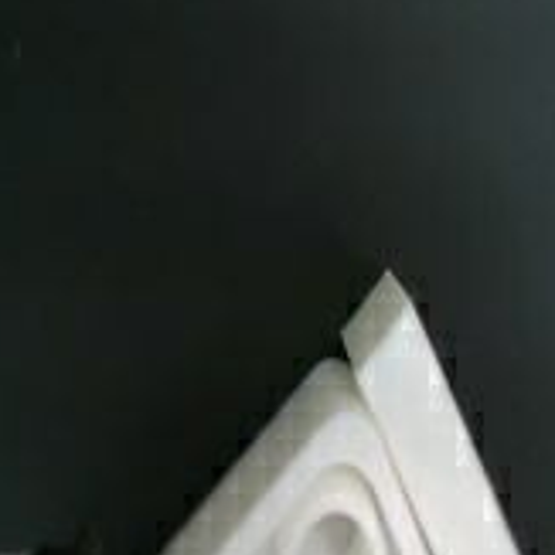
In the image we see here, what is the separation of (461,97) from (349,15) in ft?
0.134

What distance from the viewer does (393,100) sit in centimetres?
17.7

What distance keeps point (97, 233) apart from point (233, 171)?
0.150ft

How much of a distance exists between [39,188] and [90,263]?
20mm

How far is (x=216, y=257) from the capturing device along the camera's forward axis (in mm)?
181

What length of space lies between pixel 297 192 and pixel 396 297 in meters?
0.039

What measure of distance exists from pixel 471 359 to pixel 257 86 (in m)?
0.092

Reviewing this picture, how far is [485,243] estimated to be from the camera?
184 millimetres

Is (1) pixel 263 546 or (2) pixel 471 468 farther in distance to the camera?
(1) pixel 263 546

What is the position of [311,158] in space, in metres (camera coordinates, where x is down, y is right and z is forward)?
(-0.022, 0.011, 0.178)

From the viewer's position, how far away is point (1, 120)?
6.85 inches

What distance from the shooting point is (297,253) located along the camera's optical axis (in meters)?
0.182

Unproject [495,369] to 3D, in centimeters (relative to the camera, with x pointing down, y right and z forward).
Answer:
(1.8, 7.8, 18.9)

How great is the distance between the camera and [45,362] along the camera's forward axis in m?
0.181

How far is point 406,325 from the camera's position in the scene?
0.159m

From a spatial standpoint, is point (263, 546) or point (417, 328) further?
point (263, 546)

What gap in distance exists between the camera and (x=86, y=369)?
181 mm

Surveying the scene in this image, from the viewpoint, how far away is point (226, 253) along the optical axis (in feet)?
0.593

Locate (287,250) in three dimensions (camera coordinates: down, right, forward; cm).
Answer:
(-0.5, 0.3, 18.1)

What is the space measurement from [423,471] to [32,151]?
0.445 ft

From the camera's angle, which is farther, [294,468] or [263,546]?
[263,546]
